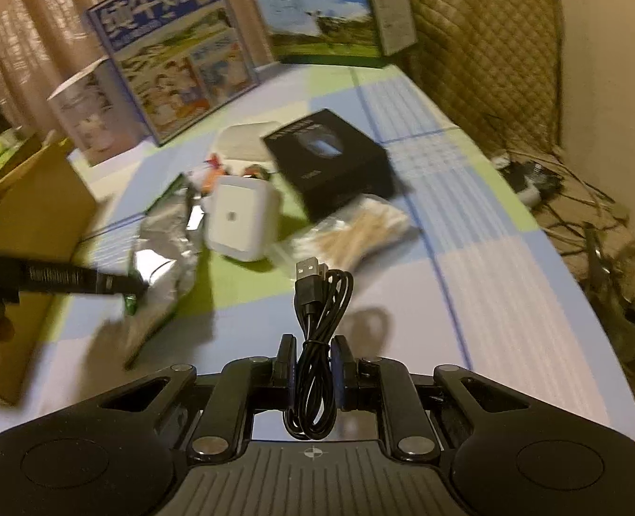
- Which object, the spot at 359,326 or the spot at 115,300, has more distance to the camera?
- the spot at 115,300
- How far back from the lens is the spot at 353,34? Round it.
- 49 cm
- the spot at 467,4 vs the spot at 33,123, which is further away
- the spot at 33,123
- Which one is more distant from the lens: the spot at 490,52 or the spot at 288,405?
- the spot at 490,52
